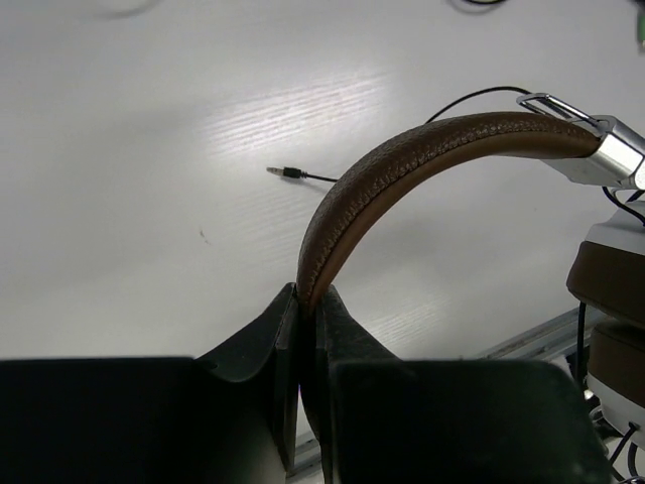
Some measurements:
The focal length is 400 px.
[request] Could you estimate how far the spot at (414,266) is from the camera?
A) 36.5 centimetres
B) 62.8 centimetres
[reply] A
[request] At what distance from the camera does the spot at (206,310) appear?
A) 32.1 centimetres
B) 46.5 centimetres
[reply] A
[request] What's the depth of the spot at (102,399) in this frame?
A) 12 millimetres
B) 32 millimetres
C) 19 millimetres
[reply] B
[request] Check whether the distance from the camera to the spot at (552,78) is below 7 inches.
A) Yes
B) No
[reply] B
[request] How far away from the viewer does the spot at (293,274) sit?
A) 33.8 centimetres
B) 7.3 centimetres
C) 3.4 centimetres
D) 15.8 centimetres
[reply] A
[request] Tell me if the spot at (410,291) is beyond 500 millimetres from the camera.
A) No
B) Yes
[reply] A
